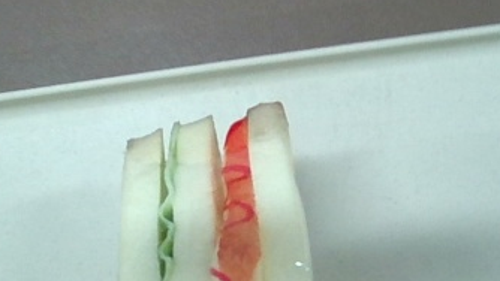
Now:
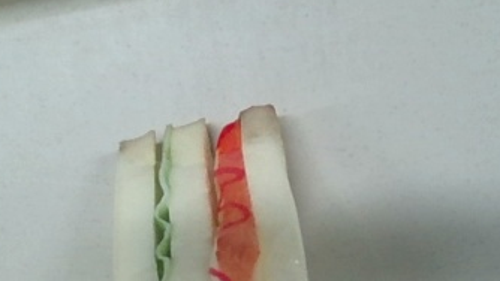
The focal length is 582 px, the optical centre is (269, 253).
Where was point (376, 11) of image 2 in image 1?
[420, 100]
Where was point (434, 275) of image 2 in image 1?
out of view
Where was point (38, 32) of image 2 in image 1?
[178, 104]
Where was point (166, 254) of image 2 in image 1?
moved
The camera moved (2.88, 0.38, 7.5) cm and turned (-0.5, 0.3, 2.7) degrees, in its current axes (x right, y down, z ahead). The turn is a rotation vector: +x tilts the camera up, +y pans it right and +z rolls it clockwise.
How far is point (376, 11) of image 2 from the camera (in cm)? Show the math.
Match in image 1: (420, 100)
Lens distortion: small
Without the rotation = (420, 100) rotated by (0.5, -0.3, -2.7) degrees = (410, 88)
Shift in y = 88 - 11 = 77 px
Pixels from centre = 88 - 253 = -165 px
Depth = (focal length * move down - pixels from centre * move ahead) / shift = (582 * 0.38 - (-165) * 7.5) / 77 = (221.16 - (-1237.5)) / 77 = 1458.66 / 77 = 18.9 cm
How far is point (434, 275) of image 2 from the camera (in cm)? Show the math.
Match in image 1: out of view, so can't triangulate
Estimated depth: about 19.8 cm
